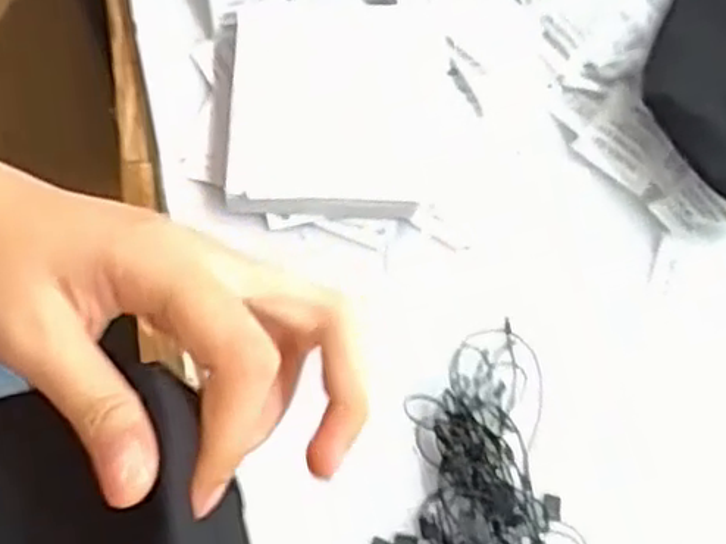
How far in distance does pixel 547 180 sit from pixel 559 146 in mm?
19

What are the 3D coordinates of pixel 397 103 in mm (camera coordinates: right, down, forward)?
(16, -83, 450)

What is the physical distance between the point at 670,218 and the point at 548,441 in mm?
124

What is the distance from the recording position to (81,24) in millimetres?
1061

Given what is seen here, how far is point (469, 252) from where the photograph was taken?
43.7 centimetres

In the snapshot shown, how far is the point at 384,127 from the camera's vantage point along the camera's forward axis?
44.7cm

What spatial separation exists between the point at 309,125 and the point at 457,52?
0.084 m

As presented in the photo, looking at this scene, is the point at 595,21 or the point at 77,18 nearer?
the point at 595,21

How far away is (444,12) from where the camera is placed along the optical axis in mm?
461

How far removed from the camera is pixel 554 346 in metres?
0.427

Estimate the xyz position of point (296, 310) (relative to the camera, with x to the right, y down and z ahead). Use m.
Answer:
(-0.019, 0.011, 0.258)

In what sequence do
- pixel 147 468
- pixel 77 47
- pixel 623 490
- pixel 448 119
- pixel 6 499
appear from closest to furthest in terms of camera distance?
pixel 147 468 → pixel 6 499 → pixel 623 490 → pixel 448 119 → pixel 77 47

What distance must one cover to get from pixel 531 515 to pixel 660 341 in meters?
0.102

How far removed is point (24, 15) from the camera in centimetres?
105.3

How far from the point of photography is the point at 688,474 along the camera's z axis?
1.371ft

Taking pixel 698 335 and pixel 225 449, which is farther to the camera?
pixel 698 335

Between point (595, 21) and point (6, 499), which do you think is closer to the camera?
point (6, 499)

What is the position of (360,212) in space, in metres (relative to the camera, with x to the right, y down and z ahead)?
(-0.002, -0.028, 0.425)

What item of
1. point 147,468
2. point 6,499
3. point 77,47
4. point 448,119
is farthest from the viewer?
point 77,47

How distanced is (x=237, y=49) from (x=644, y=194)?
21.2cm

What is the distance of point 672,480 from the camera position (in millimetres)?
416

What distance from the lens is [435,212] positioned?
43.9 centimetres

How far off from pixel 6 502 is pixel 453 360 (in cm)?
21.4
